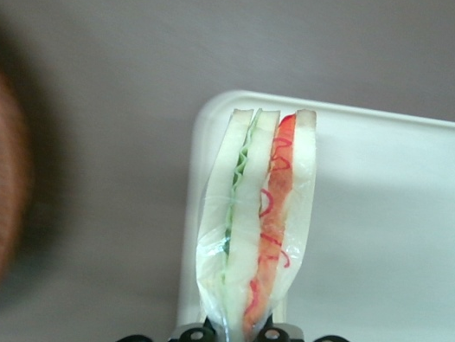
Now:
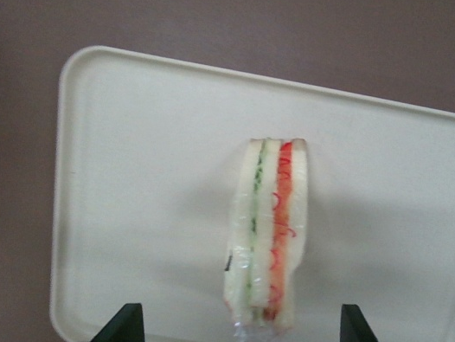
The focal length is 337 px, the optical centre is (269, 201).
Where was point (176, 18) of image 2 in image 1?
[318, 55]
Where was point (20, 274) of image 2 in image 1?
[142, 325]
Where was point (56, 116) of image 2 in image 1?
[184, 163]
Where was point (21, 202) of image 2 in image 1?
[144, 253]
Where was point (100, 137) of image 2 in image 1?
hidden
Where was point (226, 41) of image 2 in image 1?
[372, 77]
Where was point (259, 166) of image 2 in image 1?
moved
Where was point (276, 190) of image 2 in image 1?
moved
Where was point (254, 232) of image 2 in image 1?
moved
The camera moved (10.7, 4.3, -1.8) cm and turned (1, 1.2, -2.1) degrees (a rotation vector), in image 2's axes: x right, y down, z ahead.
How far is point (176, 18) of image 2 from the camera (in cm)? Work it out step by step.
Same point in image 1: (318, 55)
Lens distortion: small
Corrected for the turn = (318, 55) rotated by (-1, -1.2, 2.1) degrees = (316, 64)
Parallax in x = 316 - 176 = 140 px
Pixels from centre = 316 - 269 = 47 px
Depth = (focal length · move right - pixels from centre · move ahead) / parallax = (337 · 10.7 - 47 · (-1.8)) / 140 = (3605.9 - (-84.6)) / 140 = 3690.5 / 140 = 26.4 cm
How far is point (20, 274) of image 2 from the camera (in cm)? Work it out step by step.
Same point in image 1: (142, 325)
Lens distortion: small
Corrected for the turn = (142, 325) rotated by (-1, -1.2, 2.1) degrees = (128, 328)
Parallax in x = 128 - 20 = 108 px
Pixels from centre = 128 - 269 = -141 px
Depth = (focal length · move right - pixels from centre · move ahead) / parallax = (337 · 10.7 - (-141) · (-1.8)) / 108 = (3605.9 - 253.8) / 108 = 3352.1 / 108 = 31.0 cm
